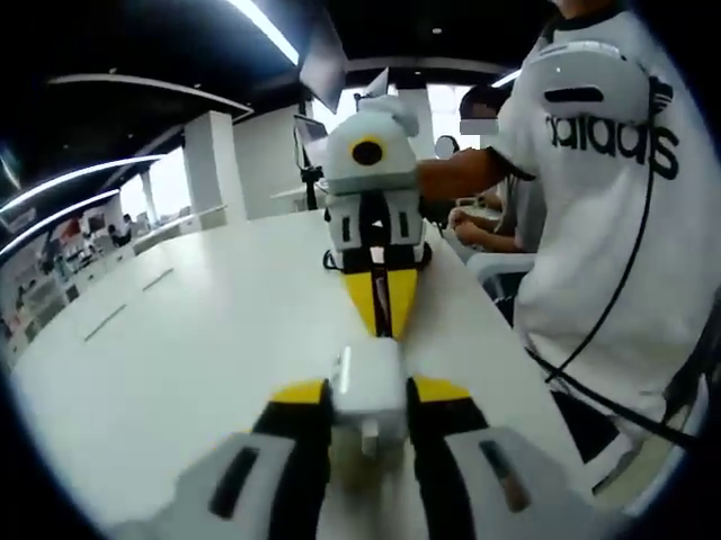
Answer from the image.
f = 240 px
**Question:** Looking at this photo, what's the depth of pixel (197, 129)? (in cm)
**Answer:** I'd estimate 328.0 centimetres.

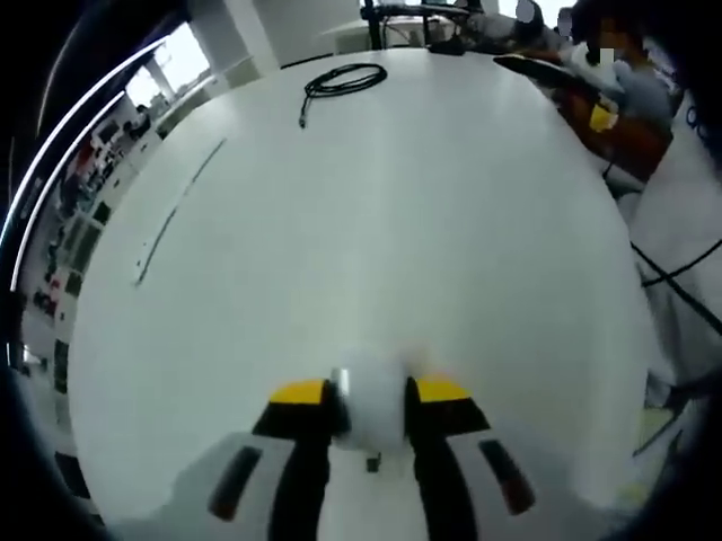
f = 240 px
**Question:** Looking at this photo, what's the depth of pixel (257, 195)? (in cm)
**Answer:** I'd estimate 23.1 centimetres.

